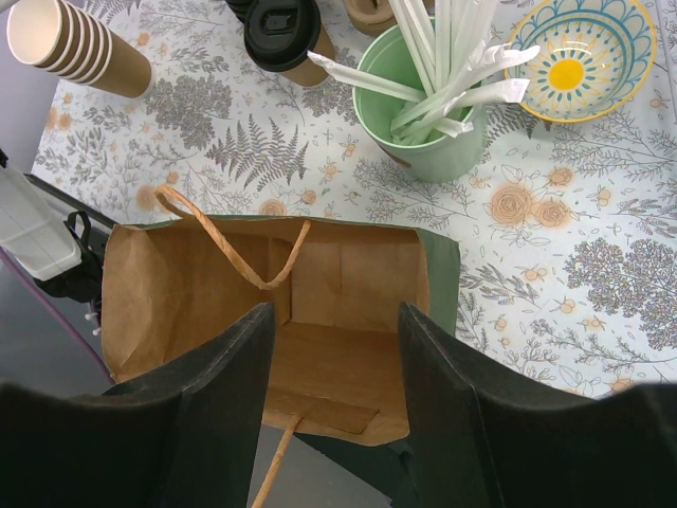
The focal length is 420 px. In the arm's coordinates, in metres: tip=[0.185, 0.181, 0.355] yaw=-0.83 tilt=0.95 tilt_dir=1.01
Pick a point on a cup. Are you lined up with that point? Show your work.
Cup: pixel (442, 159)
Going straight down, the gripper lands at: (445, 283)
Error right in the image ≈ 0.010 m
Error up in the image ≈ 0.114 m
Image right, in the arm's axes = (cos(yaw), sin(yaw)) = (cos(-0.83), sin(-0.83)) = (0.675, -0.738)
Image up, in the arm's axes = (-sin(yaw), cos(yaw)) = (0.738, 0.675)
Move = error right · image right + error up · image up = 0.010 · (0.675, -0.738) + 0.114 · (0.738, 0.675) = (0.091, 0.070) m
New position = tip + move = (0.185, 0.181) + (0.091, 0.070) = (0.276, 0.251) m
Length of the move = √(0.091² + 0.070²) = 0.115 m
Lined up (within 0.02 m)? 0.115 ≥ 0.02, so no
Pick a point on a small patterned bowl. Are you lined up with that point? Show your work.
Small patterned bowl: pixel (593, 62)
Going straight down, the gripper lands at: (445, 283)
Error right in the image ≈ 0.149 m
Error up in the image ≈ 0.222 m
Image right, in the arm's axes = (cos(yaw), sin(yaw)) = (cos(-0.83), sin(-0.83)) = (0.675, -0.738)
Image up, in the arm's axes = (-sin(yaw), cos(yaw)) = (0.738, 0.675)
Move = error right · image right + error up · image up = 0.149 · (0.675, -0.738) + 0.222 · (0.738, 0.675) = (0.264, 0.040) m
New position = tip + move = (0.185, 0.181) + (0.264, 0.040) = (0.449, 0.221) m
Length of the move = √(0.264² + 0.040²) = 0.267 m
Lined up (within 0.02 m)? 0.267 ≥ 0.02, so no
